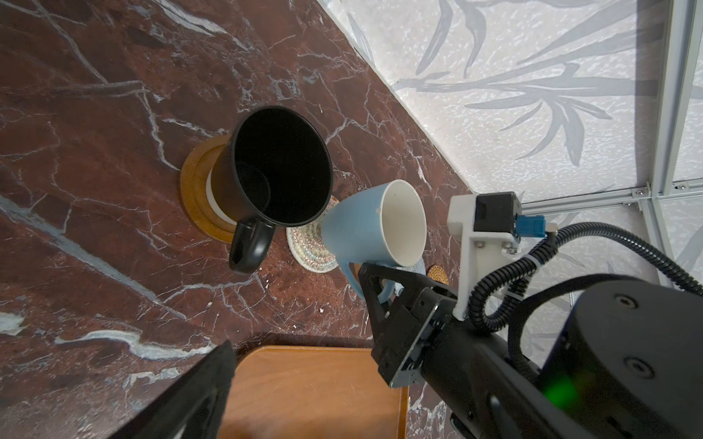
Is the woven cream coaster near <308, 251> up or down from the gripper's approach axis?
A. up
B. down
B. down
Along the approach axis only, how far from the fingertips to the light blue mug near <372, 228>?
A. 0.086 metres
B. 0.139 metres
B. 0.139 metres
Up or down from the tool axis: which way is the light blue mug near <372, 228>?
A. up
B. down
B. down
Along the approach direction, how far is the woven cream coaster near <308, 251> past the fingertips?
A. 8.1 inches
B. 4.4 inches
A. 8.1 inches
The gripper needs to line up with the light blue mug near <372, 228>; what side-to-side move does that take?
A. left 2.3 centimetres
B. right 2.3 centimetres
B. right 2.3 centimetres
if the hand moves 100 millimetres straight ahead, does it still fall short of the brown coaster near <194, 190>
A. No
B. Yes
B. Yes
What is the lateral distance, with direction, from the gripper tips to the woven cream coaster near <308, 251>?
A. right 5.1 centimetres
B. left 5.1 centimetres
B. left 5.1 centimetres
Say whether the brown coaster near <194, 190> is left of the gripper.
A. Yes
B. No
A. Yes
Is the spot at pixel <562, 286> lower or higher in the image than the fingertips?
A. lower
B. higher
B. higher
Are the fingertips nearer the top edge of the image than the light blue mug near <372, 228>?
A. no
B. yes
A. no
